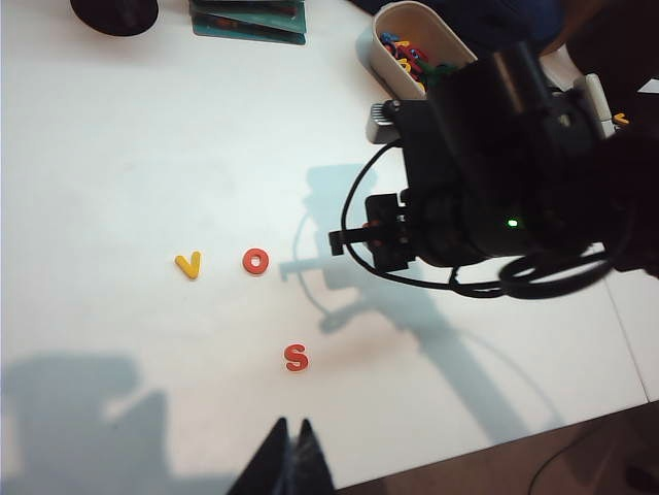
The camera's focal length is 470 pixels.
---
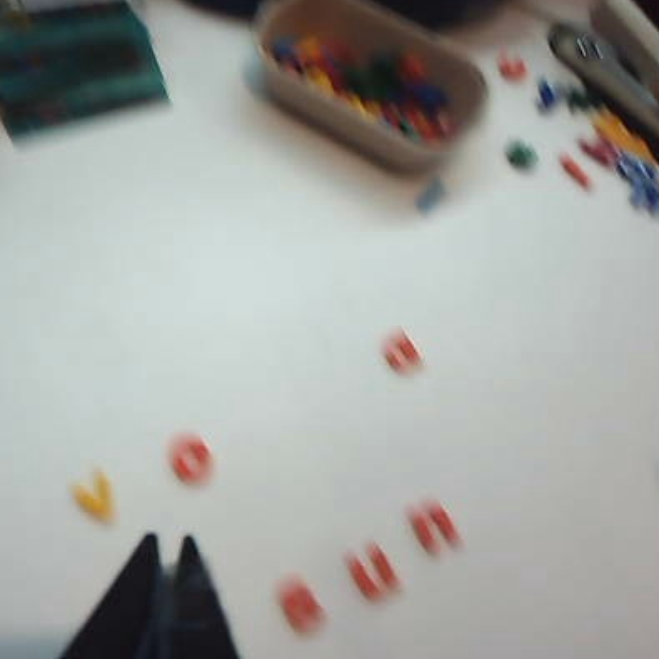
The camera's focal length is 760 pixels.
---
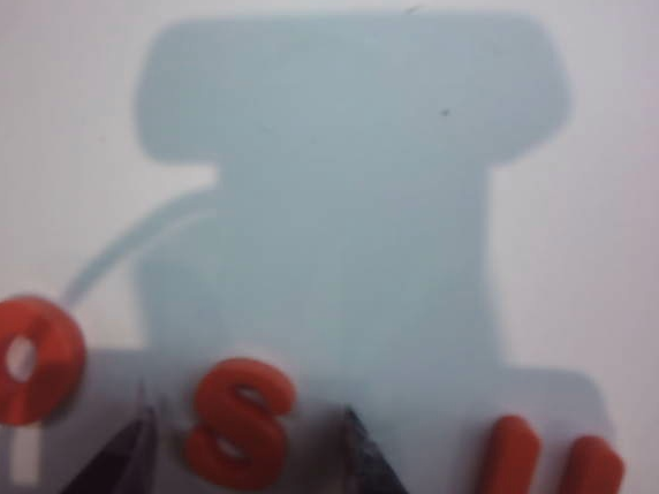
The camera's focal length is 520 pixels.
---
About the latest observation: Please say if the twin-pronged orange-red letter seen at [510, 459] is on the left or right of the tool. right
